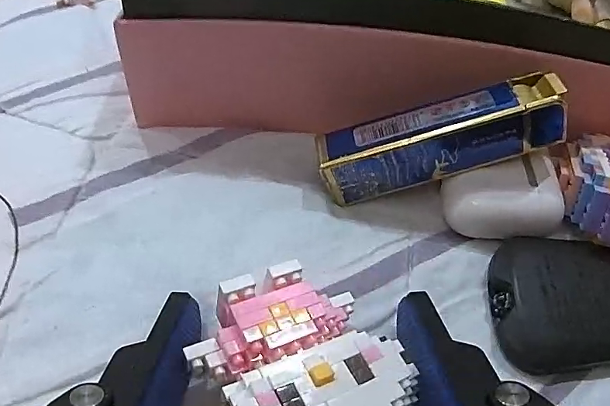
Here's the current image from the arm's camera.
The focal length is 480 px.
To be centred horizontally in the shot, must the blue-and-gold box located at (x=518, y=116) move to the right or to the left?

Left

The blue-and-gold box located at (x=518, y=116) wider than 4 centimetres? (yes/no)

No

